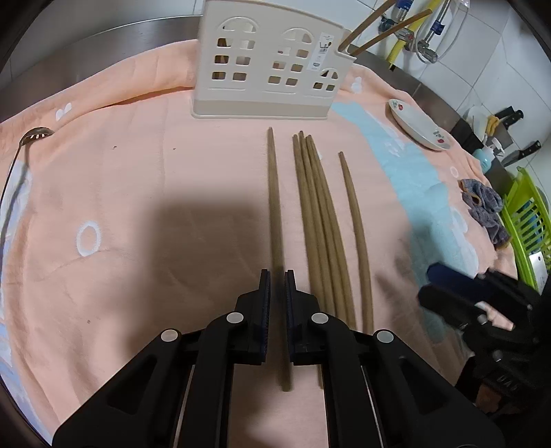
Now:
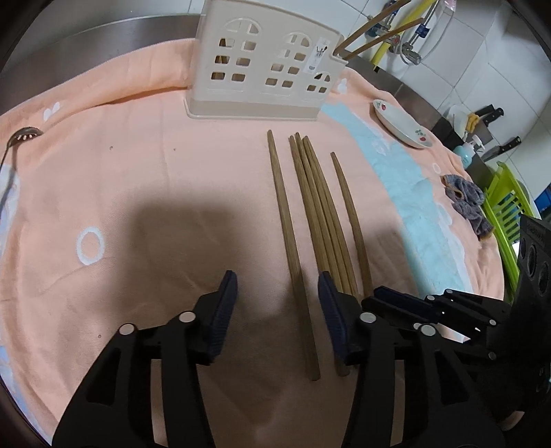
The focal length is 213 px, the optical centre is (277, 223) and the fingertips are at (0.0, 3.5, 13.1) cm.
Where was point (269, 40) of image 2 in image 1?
[268, 38]
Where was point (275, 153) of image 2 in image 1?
[273, 152]
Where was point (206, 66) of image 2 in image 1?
[206, 66]
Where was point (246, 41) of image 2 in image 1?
[244, 40]
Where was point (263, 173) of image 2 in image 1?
[259, 172]
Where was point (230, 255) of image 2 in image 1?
[215, 254]
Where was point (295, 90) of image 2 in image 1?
[300, 88]
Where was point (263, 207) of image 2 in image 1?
[255, 207]
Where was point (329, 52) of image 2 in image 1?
[333, 48]
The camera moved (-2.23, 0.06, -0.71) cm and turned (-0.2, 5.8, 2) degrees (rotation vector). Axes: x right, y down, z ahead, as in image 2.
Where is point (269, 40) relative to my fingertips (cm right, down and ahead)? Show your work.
In image 1: (268, 38)
Lens distortion: too large to triangulate
Depth ≈ 15.3 cm
Right of the camera ≈ -0.8 cm
Down from the camera ≈ -18.1 cm
From the fingertips = (right, down, depth) − fingertips = (-0.8, -18.1, 15.3) − (0.0, 3.5, 13.1) = (-0.8, -21.6, 2.2) cm
Between the fingers? no
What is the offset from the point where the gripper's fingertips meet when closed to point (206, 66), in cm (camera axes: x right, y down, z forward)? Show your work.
In image 1: (206, 66)
Lens distortion: too large to triangulate
Depth ≈ 15.9 cm
Right of the camera ≈ -6.9 cm
Down from the camera ≈ -15.4 cm
From the fingertips = (right, down, depth) − fingertips = (-6.9, -15.4, 15.9) − (0.0, 3.5, 13.1) = (-6.9, -18.9, 2.8) cm
Between the fingers? no
